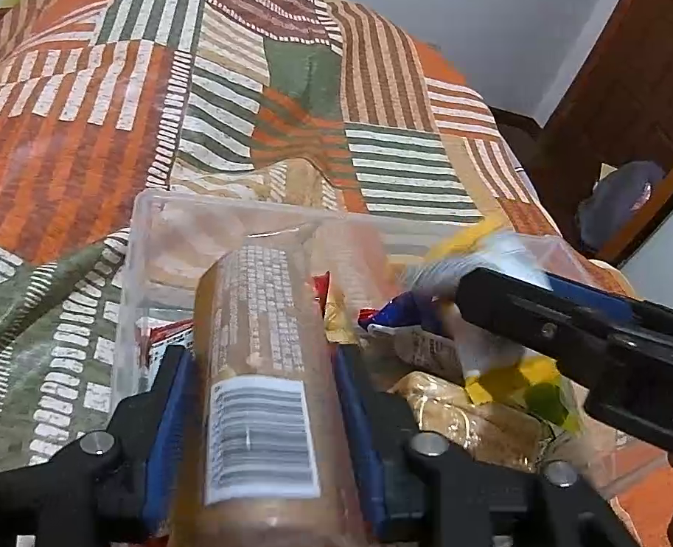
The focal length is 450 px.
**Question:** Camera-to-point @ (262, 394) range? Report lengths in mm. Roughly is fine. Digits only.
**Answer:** 83

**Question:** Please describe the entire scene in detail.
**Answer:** A clear plastic container holding various wrapped packages rests on fabric patterned with stripes and patches in orange, green, brown and white. Black gripper jaws with blue pads surround a brown cylindrical package that carries a white barcode label. A pale wall and a dark brown area are visible in the background.

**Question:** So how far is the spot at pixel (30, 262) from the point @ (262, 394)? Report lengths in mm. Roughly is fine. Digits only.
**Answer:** 161

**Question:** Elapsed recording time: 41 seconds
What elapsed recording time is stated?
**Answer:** The stated elapsed recording time is 41 seconds.

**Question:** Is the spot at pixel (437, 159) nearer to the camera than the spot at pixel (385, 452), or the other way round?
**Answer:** spot at pixel (385, 452)

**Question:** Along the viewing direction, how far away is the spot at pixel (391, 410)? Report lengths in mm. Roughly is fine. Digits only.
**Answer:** 91

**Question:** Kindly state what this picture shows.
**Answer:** The picture shows a black and blue gripper around a brown wrapped package at a clear container of packaged items.

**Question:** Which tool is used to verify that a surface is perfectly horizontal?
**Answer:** A spirit level.

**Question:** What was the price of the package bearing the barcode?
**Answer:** The photo cannot show that.

